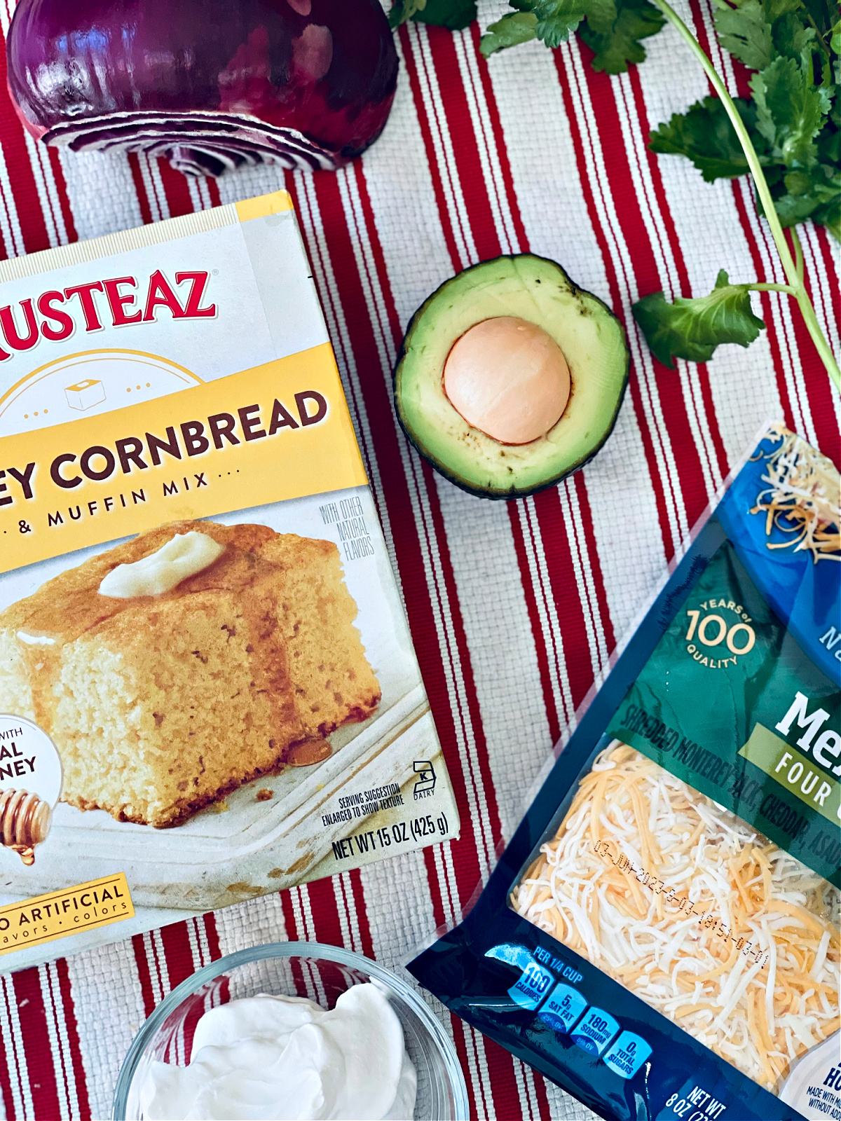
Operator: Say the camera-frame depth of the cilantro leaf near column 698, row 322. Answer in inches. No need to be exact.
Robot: 15 inches.
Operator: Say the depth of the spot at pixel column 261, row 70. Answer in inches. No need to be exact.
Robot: 13 inches.
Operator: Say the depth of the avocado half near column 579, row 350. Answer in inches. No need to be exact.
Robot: 14 inches.
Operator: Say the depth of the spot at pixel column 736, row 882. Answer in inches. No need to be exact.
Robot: 14 inches.
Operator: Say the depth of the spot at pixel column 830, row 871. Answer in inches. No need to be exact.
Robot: 14 inches.
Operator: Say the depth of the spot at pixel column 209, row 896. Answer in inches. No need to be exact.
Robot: 14 inches.
